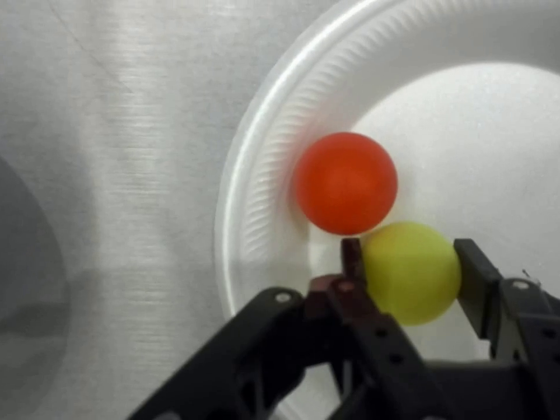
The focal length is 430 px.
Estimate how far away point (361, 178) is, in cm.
15.4
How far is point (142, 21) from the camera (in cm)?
17.5
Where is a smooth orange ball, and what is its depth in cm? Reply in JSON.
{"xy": [347, 184], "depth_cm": 15.4}
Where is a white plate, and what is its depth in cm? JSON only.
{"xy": [248, 192], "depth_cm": 16.3}
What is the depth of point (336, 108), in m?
0.17
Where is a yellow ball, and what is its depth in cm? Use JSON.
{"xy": [412, 280], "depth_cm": 15.5}
